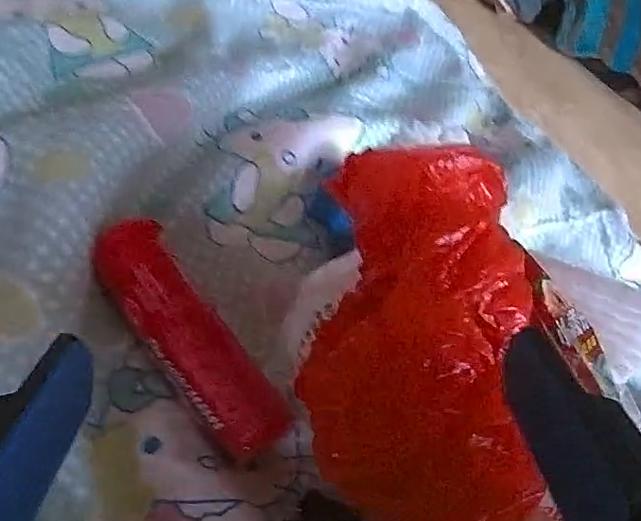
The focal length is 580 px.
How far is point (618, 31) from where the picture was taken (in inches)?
39.99

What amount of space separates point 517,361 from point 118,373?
144 millimetres

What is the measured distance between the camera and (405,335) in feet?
0.443

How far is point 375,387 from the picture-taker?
0.131 m

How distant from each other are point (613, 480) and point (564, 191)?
1.370ft

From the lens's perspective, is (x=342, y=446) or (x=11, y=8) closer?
(x=342, y=446)

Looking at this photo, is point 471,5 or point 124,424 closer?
point 124,424

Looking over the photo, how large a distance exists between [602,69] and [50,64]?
3.661 feet

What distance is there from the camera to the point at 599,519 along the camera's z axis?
74 millimetres

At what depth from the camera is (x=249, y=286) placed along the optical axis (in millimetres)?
257

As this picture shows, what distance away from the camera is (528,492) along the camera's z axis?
4.98 inches

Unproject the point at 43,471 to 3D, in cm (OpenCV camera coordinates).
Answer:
(-4.6, 3.7, 8.6)

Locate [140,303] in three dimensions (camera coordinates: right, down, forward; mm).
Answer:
(-63, 16, 198)

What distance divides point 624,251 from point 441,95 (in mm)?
206

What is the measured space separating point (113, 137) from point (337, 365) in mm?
142

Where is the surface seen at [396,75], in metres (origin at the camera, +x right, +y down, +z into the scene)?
(0.064, -0.151, 0.459)

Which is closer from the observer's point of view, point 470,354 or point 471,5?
point 470,354

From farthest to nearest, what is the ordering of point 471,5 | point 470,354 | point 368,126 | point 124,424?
1. point 471,5
2. point 368,126
3. point 124,424
4. point 470,354

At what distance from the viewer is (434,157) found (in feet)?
0.577

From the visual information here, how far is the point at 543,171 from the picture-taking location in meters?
0.436

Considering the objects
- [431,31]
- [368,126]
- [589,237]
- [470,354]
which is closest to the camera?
[470,354]

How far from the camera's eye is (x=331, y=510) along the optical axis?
174 mm

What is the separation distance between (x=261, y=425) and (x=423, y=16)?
50.7cm
